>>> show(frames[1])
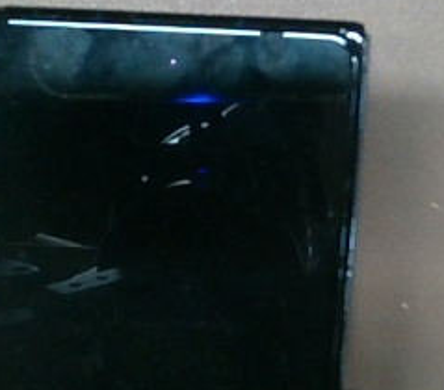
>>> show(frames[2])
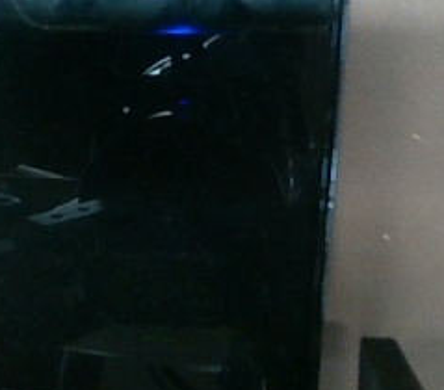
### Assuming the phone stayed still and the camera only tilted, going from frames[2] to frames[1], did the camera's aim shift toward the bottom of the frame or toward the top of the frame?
toward the top of the frame

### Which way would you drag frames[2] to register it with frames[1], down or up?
down

